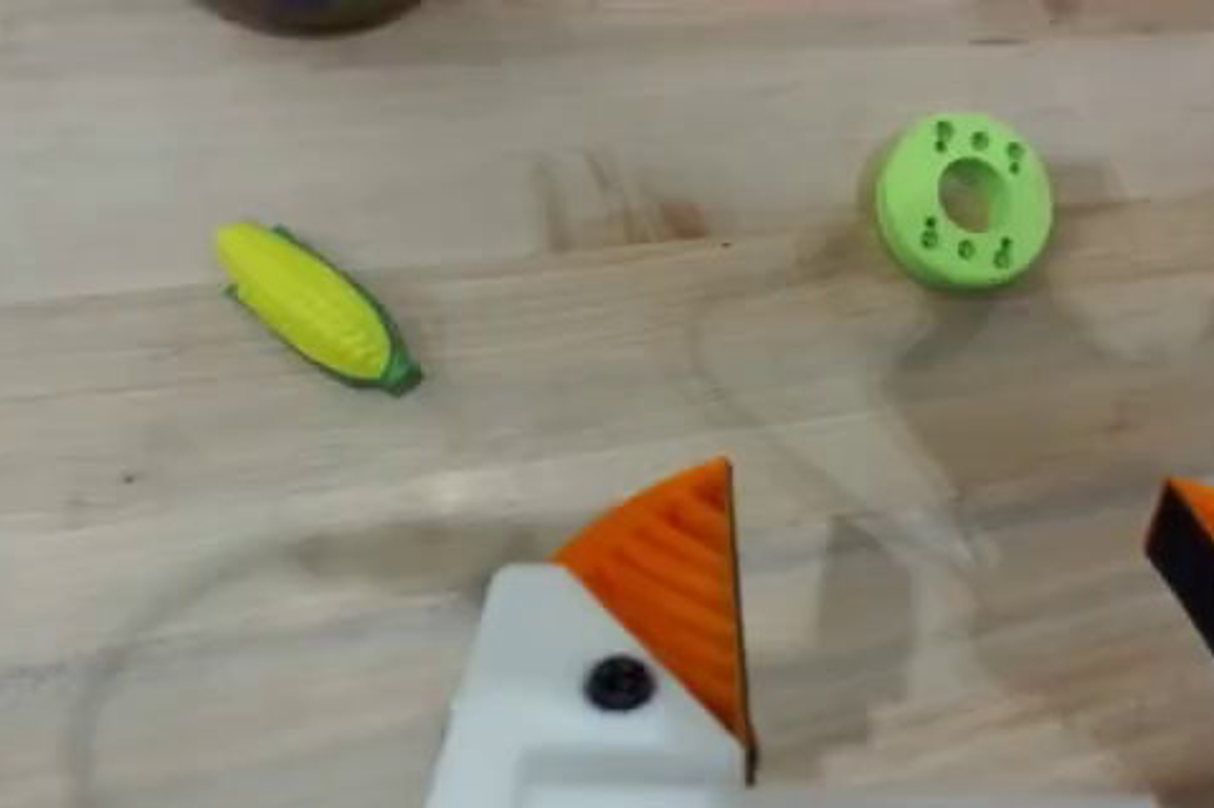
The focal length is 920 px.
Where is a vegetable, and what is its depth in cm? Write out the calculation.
Position in the image: (313, 305)
Endpoints: (216, 231), (414, 385)
Span in pixels = sqrt((414 - 216)^2 + (385 - 231)^2) = 251 px
Real span ≈ 9.7 cm
Distance = focal length * real span / span in pixels = 920 * 9.7 / 251 = 35.6 cm
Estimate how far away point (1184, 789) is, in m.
0.46
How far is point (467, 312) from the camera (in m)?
0.40
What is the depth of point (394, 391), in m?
0.38
